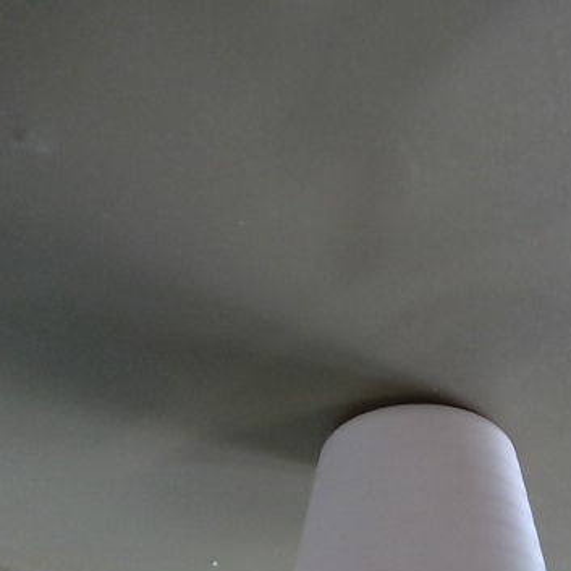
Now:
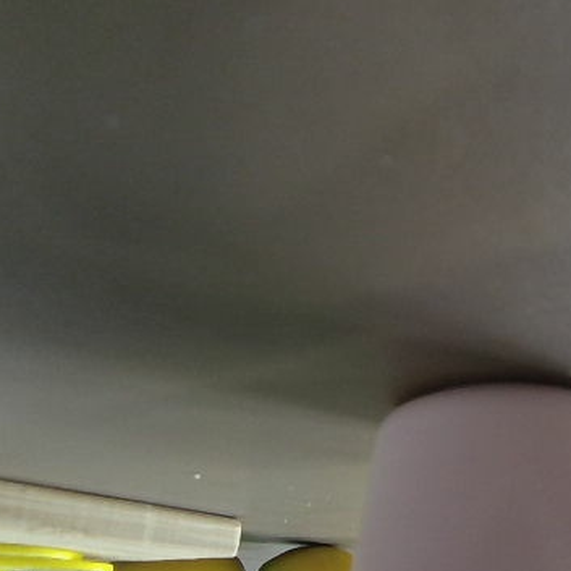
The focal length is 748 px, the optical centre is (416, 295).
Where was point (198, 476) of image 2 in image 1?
[215, 563]
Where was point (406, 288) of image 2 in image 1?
[289, 321]
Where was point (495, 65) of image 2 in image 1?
[268, 168]
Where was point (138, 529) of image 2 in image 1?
out of view
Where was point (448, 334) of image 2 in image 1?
[333, 360]
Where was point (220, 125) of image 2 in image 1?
[154, 217]
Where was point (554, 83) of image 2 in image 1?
[298, 173]
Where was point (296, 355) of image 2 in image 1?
[245, 395]
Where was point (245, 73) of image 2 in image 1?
[158, 186]
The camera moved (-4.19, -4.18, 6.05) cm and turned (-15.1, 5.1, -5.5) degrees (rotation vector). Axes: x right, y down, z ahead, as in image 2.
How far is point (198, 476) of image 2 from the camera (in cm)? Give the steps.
In image 1: (215, 563)
Lens distortion: small
Without the rotation = (215, 563) rotated by (15.1, -5.1, 5.5) degrees = (139, 337)
Shift in y = 337 - 476 = -139 px
Pixels from centre = 337 - 295 = 42 px
Depth = (focal length · move down - pixels from centre · move ahead) / shift = (748 · (-4.18) - 42 · 6.05) / (-139) = (-3126.64 - 254.1) / (-139) = -3380.74 / (-139) = 24.3 cm
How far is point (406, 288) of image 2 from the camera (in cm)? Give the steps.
In image 1: (289, 321)
Lens distortion: small
Without the rotation = (289, 321) rotated by (15.1, -5.1, 5.5) degrees = (222, 103)
Shift in y = 103 - 288 = -185 px
Pixels from centre = 103 - 295 = -192 px
Depth = (focal length · move down - pixels from centre · move ahead) / shift = (748 · (-4.18) - (-192) · 6.05) / (-185) = (-3126.64 - (-1161.6)) / (-185) = -1965.04 / (-185) = 10.6 cm
